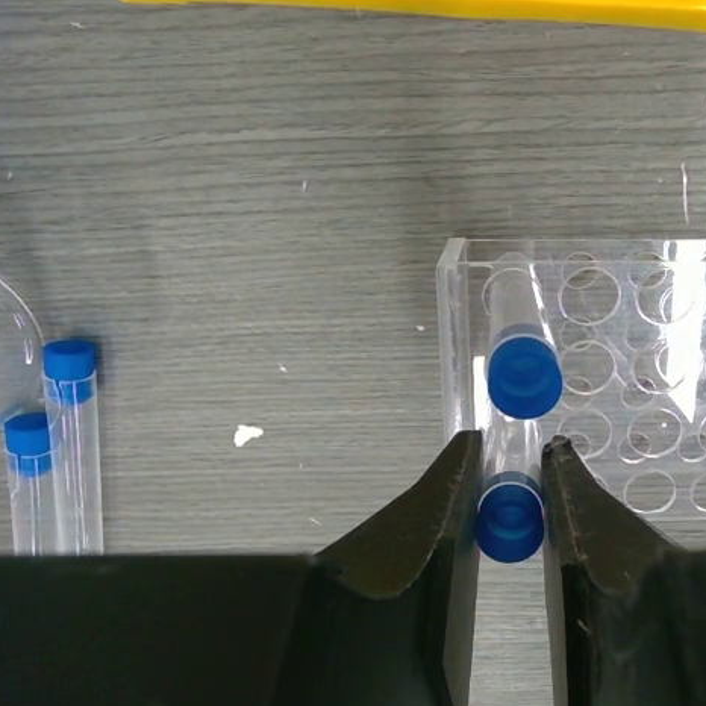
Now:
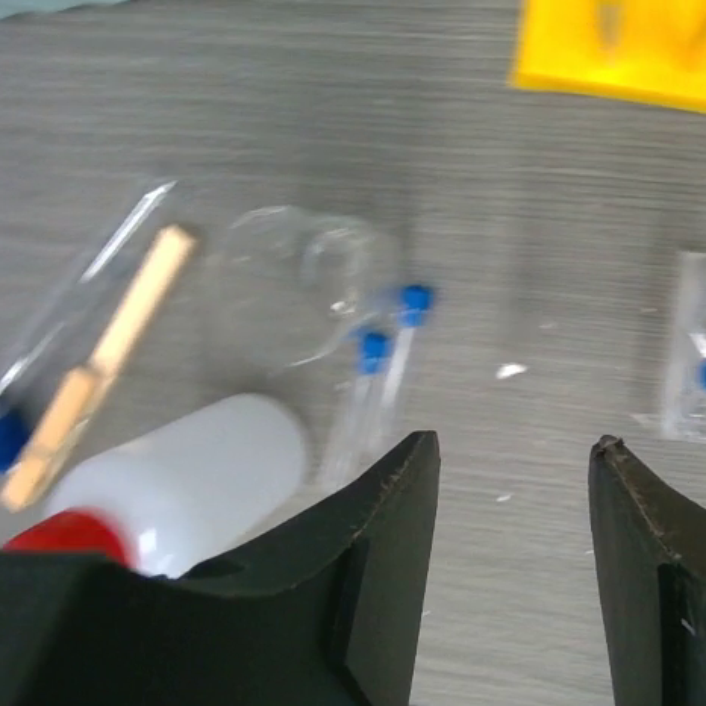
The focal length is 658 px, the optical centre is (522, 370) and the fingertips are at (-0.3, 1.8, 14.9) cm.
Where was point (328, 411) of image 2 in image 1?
[1, 523]
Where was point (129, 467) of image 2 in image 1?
out of view
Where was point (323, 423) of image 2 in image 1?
out of view
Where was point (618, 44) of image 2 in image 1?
out of view
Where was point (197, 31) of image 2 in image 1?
out of view
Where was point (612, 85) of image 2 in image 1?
out of view
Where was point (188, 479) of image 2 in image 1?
out of view
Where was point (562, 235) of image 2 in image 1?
[269, 236]
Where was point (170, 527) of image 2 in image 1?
out of view
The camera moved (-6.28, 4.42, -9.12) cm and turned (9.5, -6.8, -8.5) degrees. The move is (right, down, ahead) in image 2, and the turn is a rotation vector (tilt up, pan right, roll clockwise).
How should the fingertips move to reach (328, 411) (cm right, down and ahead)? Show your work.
Match in image 1: (1, 523)
Lens distortion: small
With the camera's turn undone = (1, 523) rotated by (-9.5, 6.8, 8.5) degrees = (76, 553)
Shift in x = 76 - 328 = -252 px
Pixels from centre = 76 - 522 = -446 px
Depth = (focal length * move right - pixels from centre * move ahead) / shift = (658 * (-6.28) - (-446) * (-9.12)) / (-252) = (-4132.24 - 4067.52) / (-252) = -8199.76 / (-252) = 32.5 cm
Right of the camera = (x - centre x) * depth / focal length = (328 - 522) * 32.5 / 658 = -9.6 cm
Down from the camera = (y - centre y) * depth / focal length = (411 - 370) * 32.5 / 658 = 2.0 cm
From the fingertips = (right, down, depth) - fingertips = (-9.6, 2.0, 32.5) - (-0.3, 1.8, 14.9) = (-9.3, 0.2, 17.6) cm
Between the fingers? no
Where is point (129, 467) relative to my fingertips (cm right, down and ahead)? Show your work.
Match in image 1: out of view, so can't triangulate
Estimated depth ~ 23.1 cm
Right of the camera ~ -14.0 cm
Down from the camera ~ 3.5 cm
From the fingertips = (right, down, depth) - fingertips = (-14.0, 3.5, 23.1) - (-0.3, 1.8, 14.9) = (-13.7, 1.7, 8.2) cm
Between the fingers? no
